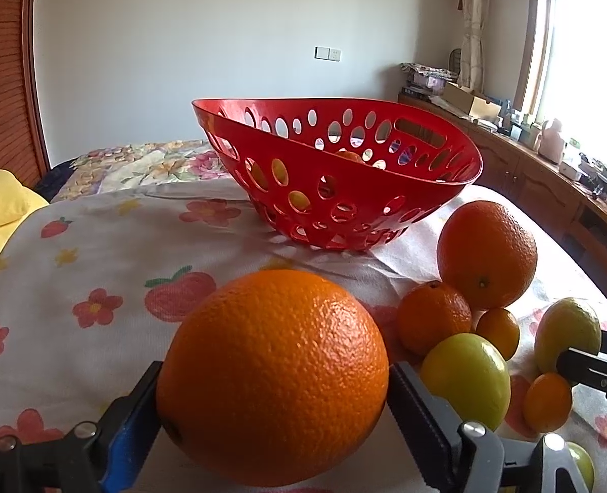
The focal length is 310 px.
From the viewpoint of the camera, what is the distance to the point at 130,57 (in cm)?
143.2

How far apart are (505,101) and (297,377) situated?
2.114 metres

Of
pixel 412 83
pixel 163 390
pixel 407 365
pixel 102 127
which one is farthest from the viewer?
pixel 412 83

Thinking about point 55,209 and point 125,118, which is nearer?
point 55,209

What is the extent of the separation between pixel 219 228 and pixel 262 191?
6.9 centimetres

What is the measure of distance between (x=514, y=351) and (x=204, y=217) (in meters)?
0.268

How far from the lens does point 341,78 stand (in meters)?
1.908

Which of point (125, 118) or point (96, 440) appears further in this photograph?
point (125, 118)

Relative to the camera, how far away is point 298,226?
8.84 inches

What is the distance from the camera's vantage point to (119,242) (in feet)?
0.744

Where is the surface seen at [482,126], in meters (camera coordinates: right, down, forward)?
(0.989, -0.686, 1.414)

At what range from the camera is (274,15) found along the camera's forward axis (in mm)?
1538

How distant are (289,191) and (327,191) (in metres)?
0.025

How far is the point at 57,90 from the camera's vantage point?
1350 mm

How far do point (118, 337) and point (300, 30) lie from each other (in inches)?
81.65

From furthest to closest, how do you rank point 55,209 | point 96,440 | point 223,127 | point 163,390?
point 55,209 → point 223,127 → point 163,390 → point 96,440

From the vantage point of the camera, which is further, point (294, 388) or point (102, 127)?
point (102, 127)

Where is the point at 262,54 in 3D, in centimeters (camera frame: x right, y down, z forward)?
(-23.2, -122.8, 169.1)

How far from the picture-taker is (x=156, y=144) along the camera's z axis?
3.861 ft

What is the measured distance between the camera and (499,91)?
155.0cm

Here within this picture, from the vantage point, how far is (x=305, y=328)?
0.081 meters

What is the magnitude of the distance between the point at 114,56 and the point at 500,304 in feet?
7.042

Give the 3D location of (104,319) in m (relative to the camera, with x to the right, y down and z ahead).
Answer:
(-0.125, 0.043, 0.163)
